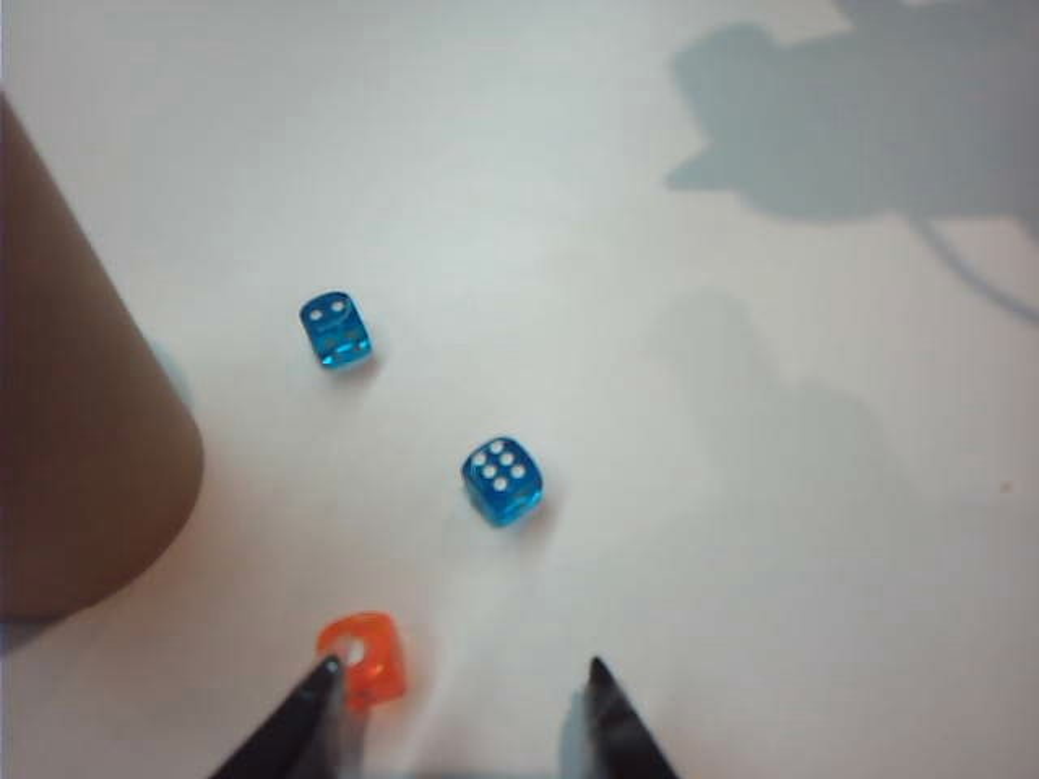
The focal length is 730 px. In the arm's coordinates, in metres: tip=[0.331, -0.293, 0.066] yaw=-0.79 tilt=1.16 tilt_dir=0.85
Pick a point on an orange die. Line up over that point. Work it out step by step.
Orange die: pixel (366, 658)
Spot straight below the gripper: (504, 740)
Offset right in the picture ≈ -0.019 m
Offset up in the picture ≈ 0.009 m
Picture right, in the arm's axes = (cos(yaw), sin(yaw)) = (cos(-0.79), sin(-0.79)) = (0.704, -0.710)
Picture up, in the arm's axes = (-sin(yaw), cos(yaw)) = (0.710, 0.704)
Move = offset right · picture right + offset up · picture up = -0.019 · (0.704, -0.710) + 0.009 · (0.710, 0.704) = (-0.007, 0.020) m
Goal = tip + move = (0.331, -0.293) + (-0.007, 0.020) = (0.324, -0.273) m
Distance to move = √((-0.007)² + 0.020²) = 0.021 m
Already lined up (within 0.02 m)? 0.021 ≥ 0.02, so no
